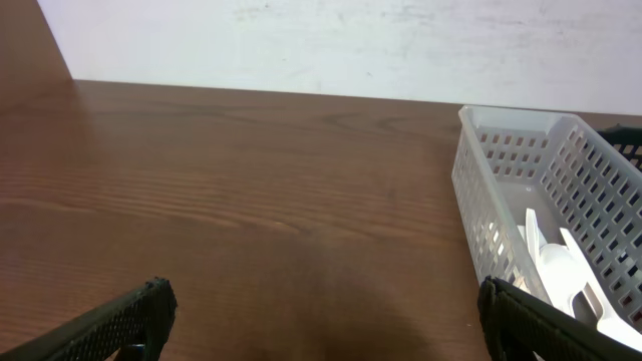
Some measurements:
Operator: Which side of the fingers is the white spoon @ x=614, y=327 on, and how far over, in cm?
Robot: 21.6 cm to the right
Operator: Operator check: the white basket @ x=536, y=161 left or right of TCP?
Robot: right
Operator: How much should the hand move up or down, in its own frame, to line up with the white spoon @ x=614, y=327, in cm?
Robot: 13.0 cm down
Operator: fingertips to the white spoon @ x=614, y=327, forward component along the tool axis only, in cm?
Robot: around 9.7 cm
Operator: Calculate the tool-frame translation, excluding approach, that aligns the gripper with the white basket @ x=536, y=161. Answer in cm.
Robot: 25.1 cm to the right, then 7.5 cm down
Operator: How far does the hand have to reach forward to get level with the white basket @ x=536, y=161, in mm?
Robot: around 283 mm
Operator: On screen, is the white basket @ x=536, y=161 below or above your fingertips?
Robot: above
